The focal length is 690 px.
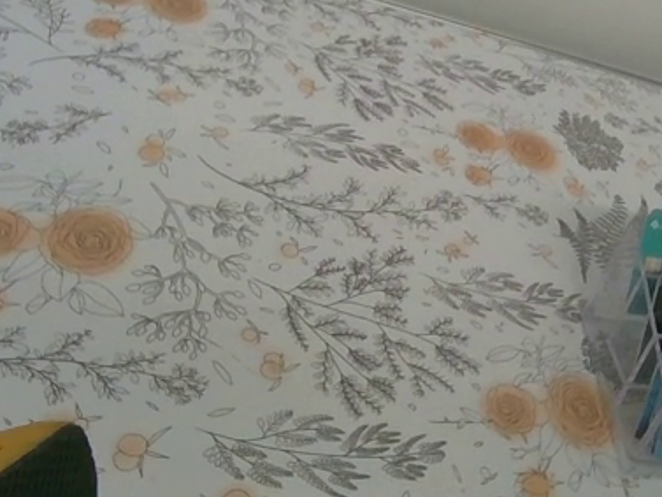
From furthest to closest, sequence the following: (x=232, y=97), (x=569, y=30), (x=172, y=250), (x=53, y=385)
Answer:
(x=569, y=30) → (x=232, y=97) → (x=172, y=250) → (x=53, y=385)

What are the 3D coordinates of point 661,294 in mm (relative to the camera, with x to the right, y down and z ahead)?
(170, 24, 341)

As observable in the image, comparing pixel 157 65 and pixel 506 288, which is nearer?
pixel 506 288

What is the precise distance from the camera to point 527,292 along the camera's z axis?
1.298ft

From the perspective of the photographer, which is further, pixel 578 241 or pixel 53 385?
pixel 578 241

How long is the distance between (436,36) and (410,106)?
0.316 ft

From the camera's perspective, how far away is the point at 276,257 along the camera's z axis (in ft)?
1.206

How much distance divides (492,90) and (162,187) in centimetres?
26.2

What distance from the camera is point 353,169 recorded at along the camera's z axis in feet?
1.377

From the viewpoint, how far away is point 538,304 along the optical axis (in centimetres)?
39.2

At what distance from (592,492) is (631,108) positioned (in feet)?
1.111

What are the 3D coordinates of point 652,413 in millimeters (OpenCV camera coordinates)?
(159, 82, 332)

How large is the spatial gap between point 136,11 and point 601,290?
1.116 feet

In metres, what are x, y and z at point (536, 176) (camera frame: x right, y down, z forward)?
(0.141, -0.049, 0.460)

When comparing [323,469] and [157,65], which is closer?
[323,469]

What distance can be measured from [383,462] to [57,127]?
24.3 cm

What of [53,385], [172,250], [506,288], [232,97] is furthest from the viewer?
[232,97]

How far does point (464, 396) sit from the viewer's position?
13.63 inches

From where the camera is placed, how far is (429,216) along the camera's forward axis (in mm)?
412

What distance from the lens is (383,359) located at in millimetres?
347

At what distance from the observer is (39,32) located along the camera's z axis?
16.58 inches

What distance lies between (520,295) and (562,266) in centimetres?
4.3

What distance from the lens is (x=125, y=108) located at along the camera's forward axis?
15.87 inches
